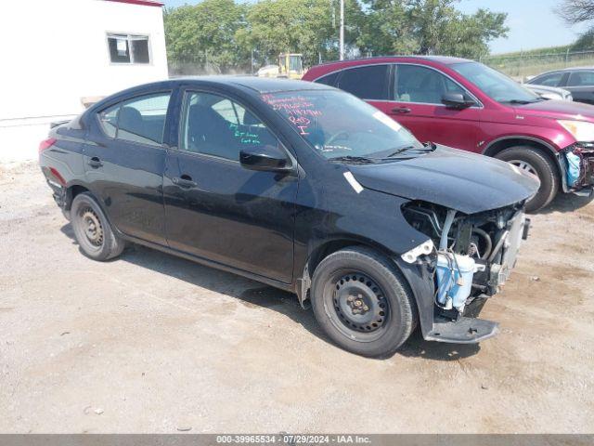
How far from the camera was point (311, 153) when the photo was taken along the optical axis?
11.6ft

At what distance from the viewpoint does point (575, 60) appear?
3198cm

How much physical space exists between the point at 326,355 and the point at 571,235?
12.3ft

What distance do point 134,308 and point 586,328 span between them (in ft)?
11.6

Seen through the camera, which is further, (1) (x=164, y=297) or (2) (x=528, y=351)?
(1) (x=164, y=297)

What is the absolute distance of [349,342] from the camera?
3.50m

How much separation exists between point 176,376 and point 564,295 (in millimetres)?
3237

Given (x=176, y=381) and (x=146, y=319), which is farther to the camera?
(x=146, y=319)

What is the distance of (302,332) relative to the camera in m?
3.84

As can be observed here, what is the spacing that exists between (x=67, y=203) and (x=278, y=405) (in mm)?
3465

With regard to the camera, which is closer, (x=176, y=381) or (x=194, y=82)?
(x=176, y=381)

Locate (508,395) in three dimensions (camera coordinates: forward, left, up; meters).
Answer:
(3.09, -1.26, -1.03)

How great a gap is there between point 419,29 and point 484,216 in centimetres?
3726

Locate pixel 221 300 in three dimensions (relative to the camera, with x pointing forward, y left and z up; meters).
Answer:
(4.36, 0.64, -0.66)

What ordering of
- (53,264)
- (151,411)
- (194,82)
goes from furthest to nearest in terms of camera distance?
(53,264)
(194,82)
(151,411)

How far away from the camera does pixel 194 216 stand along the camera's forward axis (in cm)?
410

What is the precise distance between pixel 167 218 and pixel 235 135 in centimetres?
96

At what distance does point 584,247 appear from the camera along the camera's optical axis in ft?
17.8

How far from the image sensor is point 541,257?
5195 mm

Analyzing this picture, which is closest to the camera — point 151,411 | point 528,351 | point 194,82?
point 151,411

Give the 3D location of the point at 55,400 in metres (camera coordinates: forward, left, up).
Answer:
(3.11, 1.46, -1.07)

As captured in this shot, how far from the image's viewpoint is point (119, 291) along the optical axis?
15.1ft

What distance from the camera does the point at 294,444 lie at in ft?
8.99
